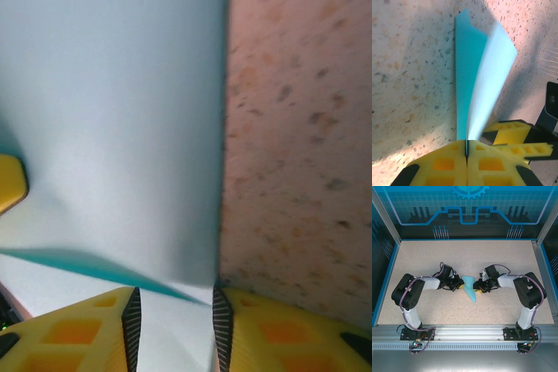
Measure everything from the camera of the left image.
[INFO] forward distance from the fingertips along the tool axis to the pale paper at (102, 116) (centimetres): 3
